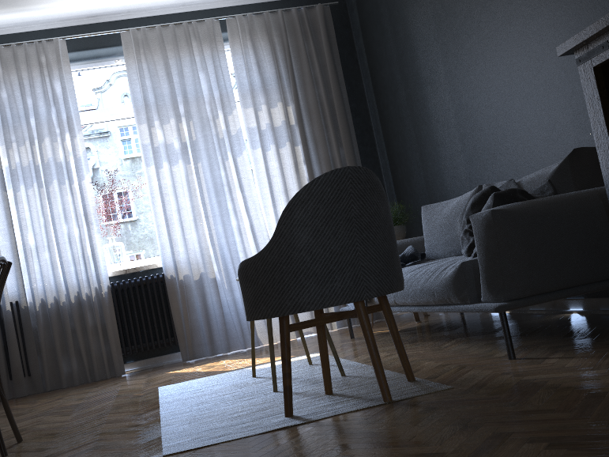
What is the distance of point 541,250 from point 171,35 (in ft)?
13.4

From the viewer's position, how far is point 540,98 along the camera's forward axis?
3.82 meters

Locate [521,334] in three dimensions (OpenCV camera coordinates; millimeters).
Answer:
(1041, 511, 3404)

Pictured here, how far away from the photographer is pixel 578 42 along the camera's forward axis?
2.71 meters

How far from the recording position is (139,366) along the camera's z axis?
18.6 ft

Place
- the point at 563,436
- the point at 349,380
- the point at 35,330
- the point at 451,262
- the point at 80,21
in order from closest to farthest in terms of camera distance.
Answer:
the point at 563,436 → the point at 349,380 → the point at 451,262 → the point at 35,330 → the point at 80,21

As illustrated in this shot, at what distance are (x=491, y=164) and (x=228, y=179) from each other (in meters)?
2.23

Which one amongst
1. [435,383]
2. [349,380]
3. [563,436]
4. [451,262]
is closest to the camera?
[563,436]

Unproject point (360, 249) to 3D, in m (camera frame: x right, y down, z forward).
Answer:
(0.19, 0.07, 2.41)

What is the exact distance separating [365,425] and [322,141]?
162 inches

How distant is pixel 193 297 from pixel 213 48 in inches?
82.2

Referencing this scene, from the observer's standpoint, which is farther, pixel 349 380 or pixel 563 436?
pixel 349 380

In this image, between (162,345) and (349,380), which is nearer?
(349,380)

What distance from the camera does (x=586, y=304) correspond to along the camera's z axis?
3.74 m

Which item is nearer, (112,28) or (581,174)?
(581,174)

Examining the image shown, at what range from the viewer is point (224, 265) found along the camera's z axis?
569 centimetres

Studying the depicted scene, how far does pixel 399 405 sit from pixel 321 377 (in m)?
0.97

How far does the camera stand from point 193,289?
5656 mm

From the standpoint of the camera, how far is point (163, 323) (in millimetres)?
5750

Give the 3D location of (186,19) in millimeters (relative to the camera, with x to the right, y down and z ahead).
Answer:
(-1032, -1816, 6090)

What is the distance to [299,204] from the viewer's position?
2.36 meters

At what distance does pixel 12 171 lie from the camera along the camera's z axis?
5.42 meters

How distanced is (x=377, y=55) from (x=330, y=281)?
13.0ft
